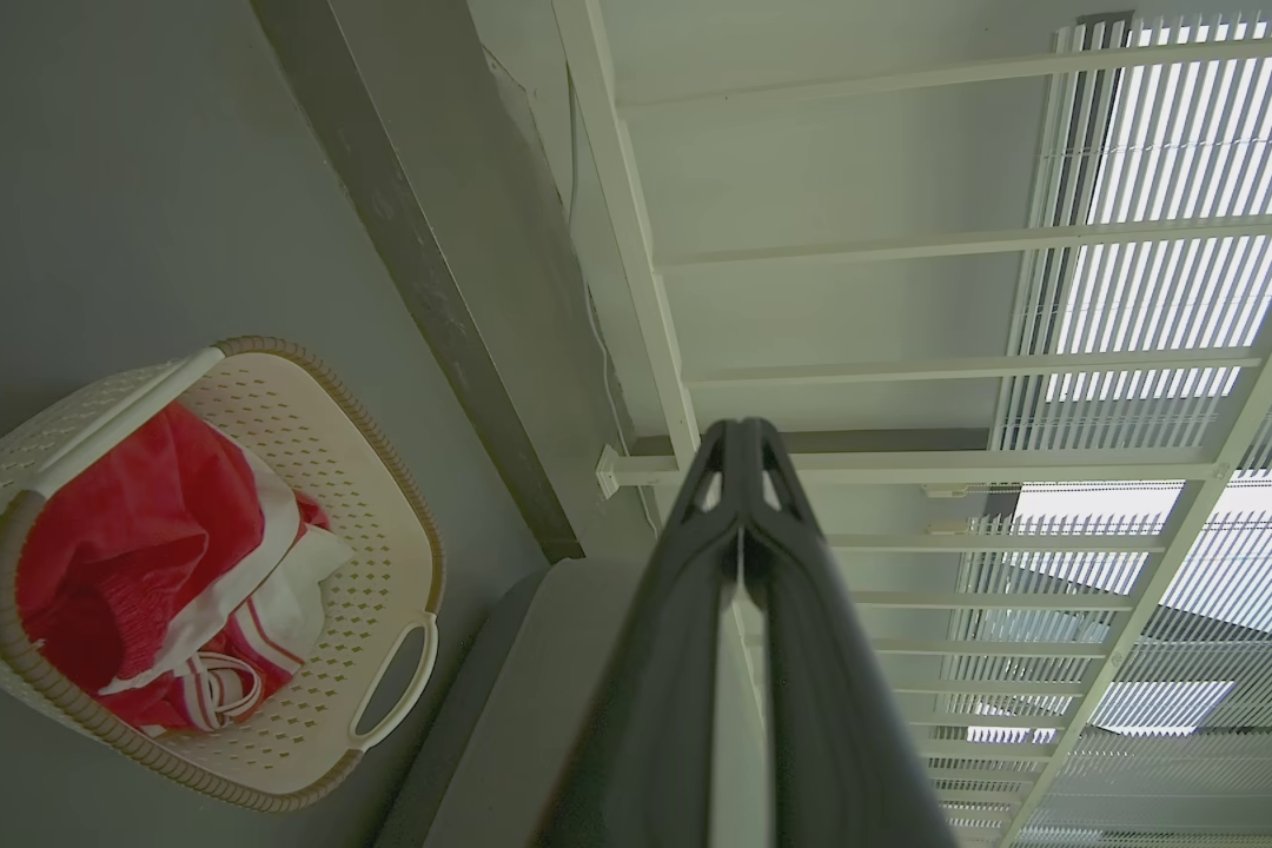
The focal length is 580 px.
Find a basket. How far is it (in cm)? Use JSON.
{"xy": [356, 495], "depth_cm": 48.6}
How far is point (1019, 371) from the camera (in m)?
0.79
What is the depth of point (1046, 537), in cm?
103.4
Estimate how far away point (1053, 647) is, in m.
1.16
